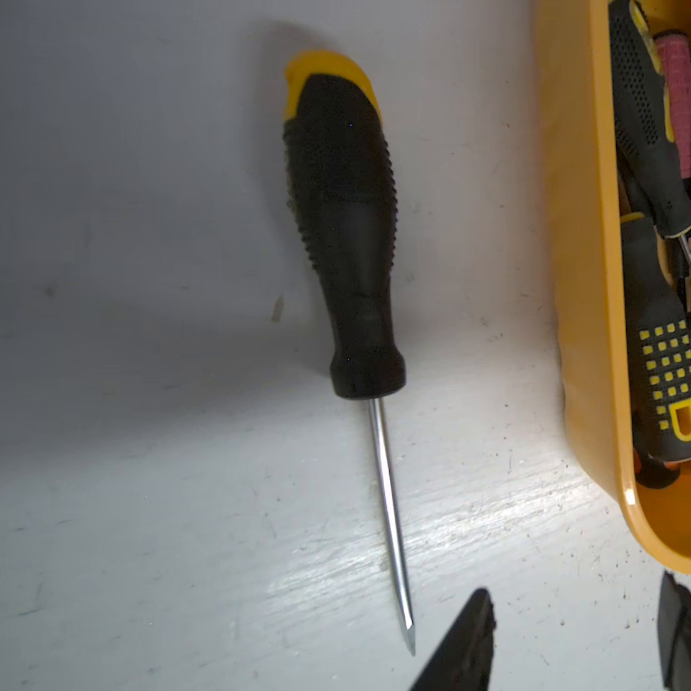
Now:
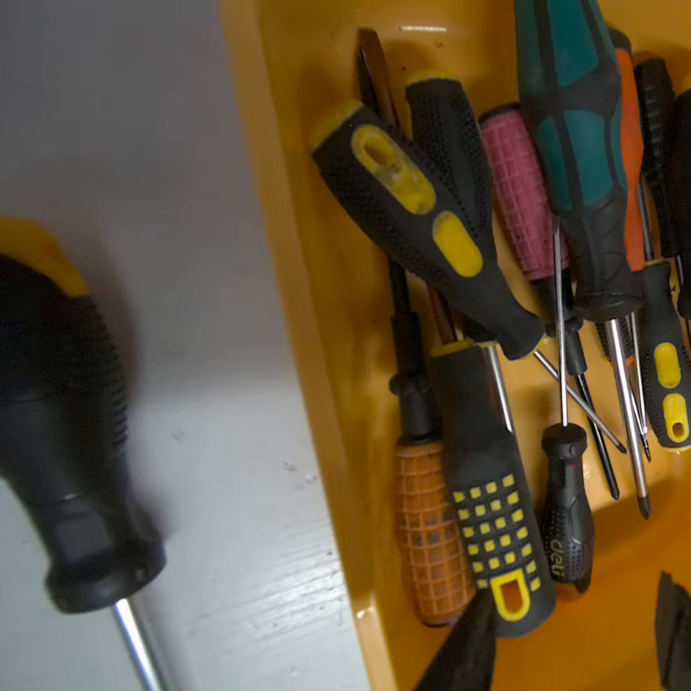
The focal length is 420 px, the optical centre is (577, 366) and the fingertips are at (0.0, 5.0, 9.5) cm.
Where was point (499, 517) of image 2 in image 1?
[676, 353]
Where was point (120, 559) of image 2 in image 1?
[390, 358]
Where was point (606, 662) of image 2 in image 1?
out of view
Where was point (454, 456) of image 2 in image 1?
[641, 300]
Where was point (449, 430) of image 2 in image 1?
[634, 280]
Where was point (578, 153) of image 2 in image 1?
out of view
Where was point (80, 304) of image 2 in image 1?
[383, 141]
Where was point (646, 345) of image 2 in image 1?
out of view
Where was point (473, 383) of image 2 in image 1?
[650, 246]
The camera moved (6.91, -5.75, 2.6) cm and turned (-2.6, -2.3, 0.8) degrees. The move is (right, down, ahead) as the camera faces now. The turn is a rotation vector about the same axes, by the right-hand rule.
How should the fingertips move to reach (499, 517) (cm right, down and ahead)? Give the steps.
Same point in image 1: (676, 353)
Lens distortion: small
Without the rotation = (676, 353) rotated by (2.6, 2.3, -0.8) degrees = (694, 332)
Shift in x = 694 - 499 = 195 px
Pixels from centre = 694 - 577 = 117 px
Depth = (focal length * move right - pixels from centre * move ahead) / shift = (420 * 6.91 - 117 * 2.6) / 195 = (2902.2 - 304.2) / 195 = 2598 / 195 = 13.3 cm
Right of the camera ~ -2.5 cm
Down from the camera ~ 4.5 cm
Offset = (right, down, depth) - fingertips = (-2.5, 4.5, 13.3) - (0.0, 5.0, 9.5) = (-2.5, -0.5, 3.8) cm
Between the fingers? no
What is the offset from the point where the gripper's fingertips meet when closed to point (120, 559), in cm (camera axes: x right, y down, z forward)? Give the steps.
Same point in image 1: (390, 358)
Lens distortion: small
Without the rotation = (390, 358) rotated by (2.6, 2.3, -0.8) degrees = (409, 342)
Shift in x = 409 - 120 = 289 px
Pixels from centre = 409 - 577 = -168 px
Depth = (focal length * move right - pixels from centre * move ahead) / shift = (420 * 6.91 - (-168) * 2.6) / 289 = (2902.2 - (-436.8)) / 289 = 3339 / 289 = 11.6 cm
Right of the camera ~ -12.7 cm
Down from the camera ~ 5.0 cm
Offset = (right, down, depth) - fingertips = (-12.7, 5.0, 11.6) - (0.0, 5.0, 9.5) = (-12.7, 0.0, 2.1) cm
Between the fingers? no
